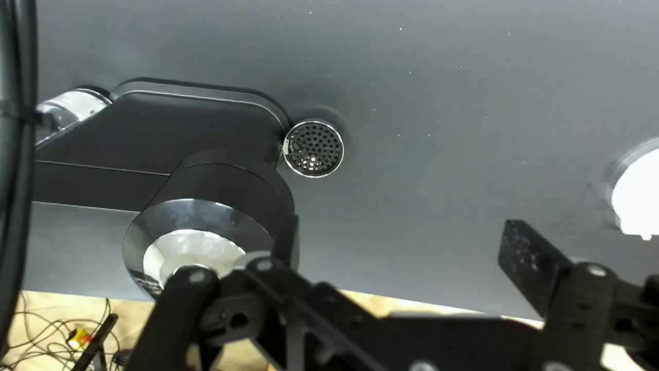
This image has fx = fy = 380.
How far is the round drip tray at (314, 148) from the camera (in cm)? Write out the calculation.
Actual size ≈ 8.6 cm
Edge pixels: (314, 120), (314, 176)
Size in the image = 176 - 120 = 56 px
Distance from the camera = focal length * actual size / size in the image = 380 * 8.6 / 56 = 58.4 cm
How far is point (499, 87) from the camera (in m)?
0.523
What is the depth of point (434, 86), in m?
0.525
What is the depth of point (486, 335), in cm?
9.0
